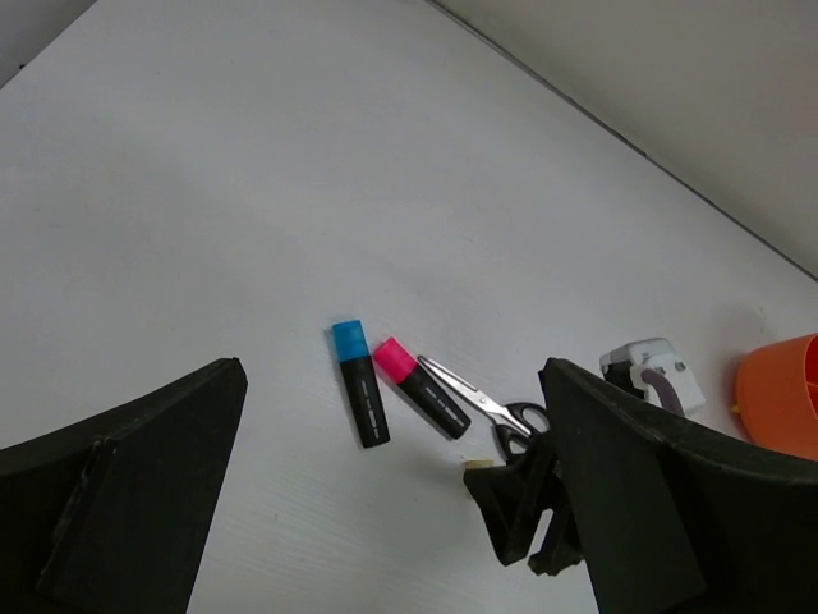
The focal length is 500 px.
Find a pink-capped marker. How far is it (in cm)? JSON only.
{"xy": [393, 358], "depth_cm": 42.2}
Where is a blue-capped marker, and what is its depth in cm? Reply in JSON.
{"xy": [348, 333], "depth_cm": 41.4}
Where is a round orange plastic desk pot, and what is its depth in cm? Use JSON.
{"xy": [776, 380], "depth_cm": 55.1}
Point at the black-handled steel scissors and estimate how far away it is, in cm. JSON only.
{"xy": [513, 427], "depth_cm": 46.4}
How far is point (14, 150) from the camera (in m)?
0.367
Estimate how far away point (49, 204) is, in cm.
36.6
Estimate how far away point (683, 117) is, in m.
0.644
